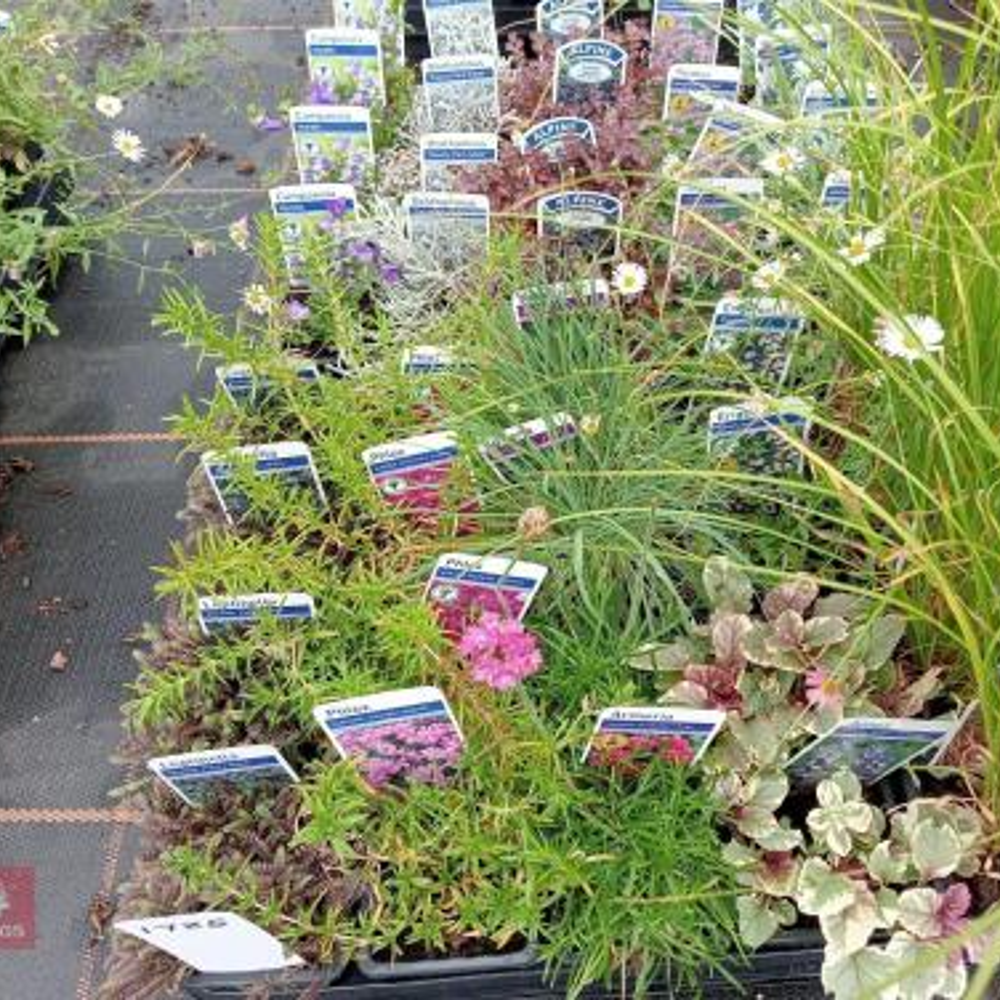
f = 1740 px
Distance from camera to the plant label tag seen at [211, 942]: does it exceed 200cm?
No.

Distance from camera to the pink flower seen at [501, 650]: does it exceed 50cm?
Yes.

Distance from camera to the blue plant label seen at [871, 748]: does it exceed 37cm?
Yes.

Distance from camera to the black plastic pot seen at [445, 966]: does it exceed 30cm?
Yes.

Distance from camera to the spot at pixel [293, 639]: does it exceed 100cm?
No.

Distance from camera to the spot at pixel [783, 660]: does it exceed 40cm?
Yes.

